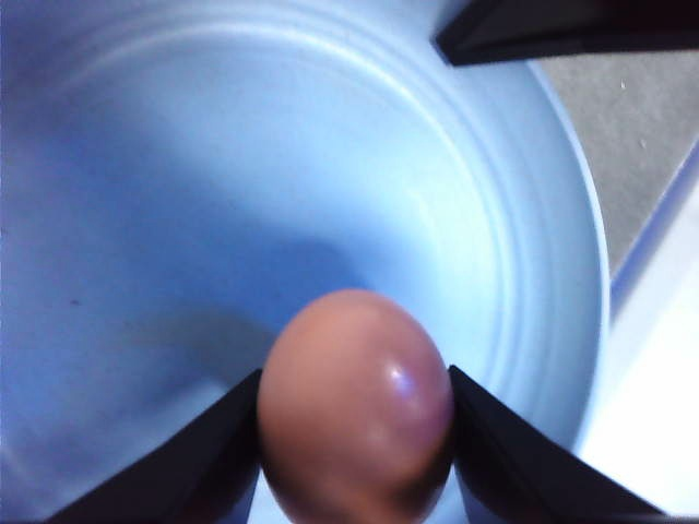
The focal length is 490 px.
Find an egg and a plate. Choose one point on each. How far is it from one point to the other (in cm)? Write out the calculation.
Egg: at (355, 401), depth ≈ 9.2 cm
Plate: at (220, 163), depth ≈ 15.0 cm
Offset across the image ≈ 7.0 cm
Depth offset = 15.0 - 9.2 = 5.8 cm
Distance = sqrt(offset across the image^2 + depth offset^2) = sqrt(7.0^2 + 5.8^2) = 9.1 cm
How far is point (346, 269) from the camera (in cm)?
16.2
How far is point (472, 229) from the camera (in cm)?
17.5
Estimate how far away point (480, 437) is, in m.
0.096
